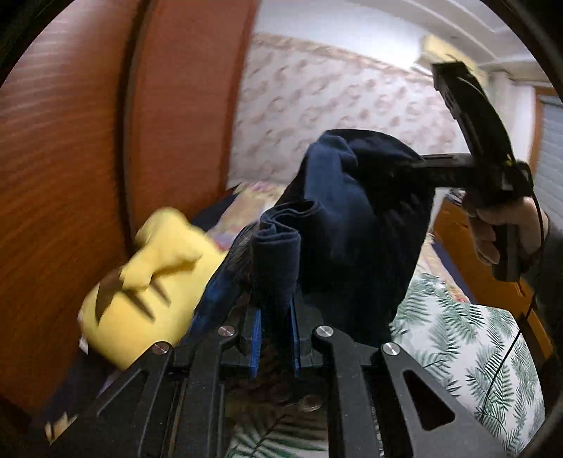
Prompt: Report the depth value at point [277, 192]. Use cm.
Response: Roughly 128.7 cm.

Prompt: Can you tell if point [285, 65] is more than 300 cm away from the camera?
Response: no

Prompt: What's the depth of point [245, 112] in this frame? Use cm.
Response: 170.8 cm.

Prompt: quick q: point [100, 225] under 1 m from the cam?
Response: yes

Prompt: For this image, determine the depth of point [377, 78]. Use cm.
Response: That's 135.5 cm.

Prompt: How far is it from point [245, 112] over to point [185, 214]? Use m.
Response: 1.363 m or so.

